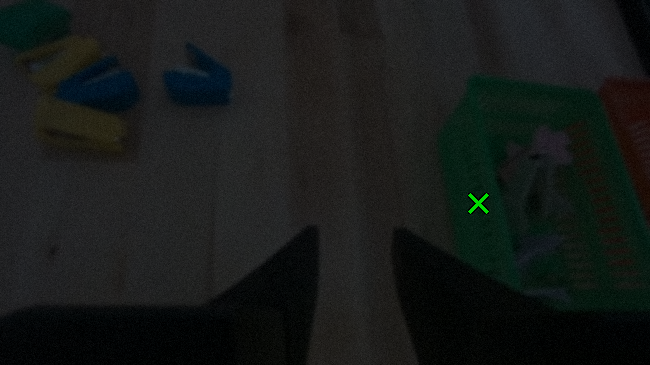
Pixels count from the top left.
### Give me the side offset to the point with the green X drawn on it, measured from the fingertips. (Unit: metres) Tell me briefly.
0.081 meters to the right or so.

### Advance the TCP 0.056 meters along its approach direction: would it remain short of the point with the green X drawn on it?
yep

